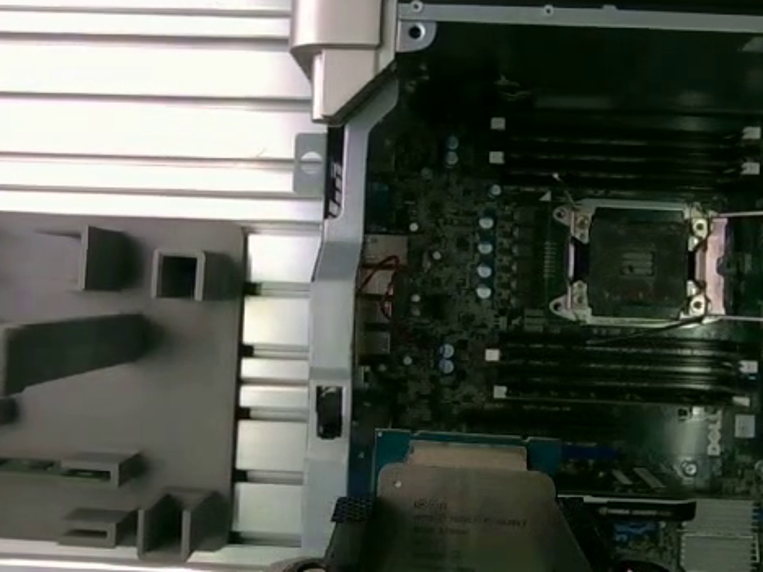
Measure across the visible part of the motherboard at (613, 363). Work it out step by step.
True size ≈ 22.8 cm
Opposite edges: (604, 516), (629, 114)
Size in pixels = sqrt((629 - 604)^2 + (516 - 114)^2) = 403 px
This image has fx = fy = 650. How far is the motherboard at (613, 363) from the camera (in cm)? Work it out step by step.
Depth = focal length * true size / size in pixels = 650 * 22.8 / 403 = 36.8 cm
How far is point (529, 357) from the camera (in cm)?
38.3
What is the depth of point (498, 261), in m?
0.39
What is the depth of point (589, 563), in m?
0.12
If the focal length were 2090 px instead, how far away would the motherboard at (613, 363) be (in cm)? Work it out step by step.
Depth = focal length * true size / size in pixels = 2090 * 22.8 / 403 = 118.2 cm
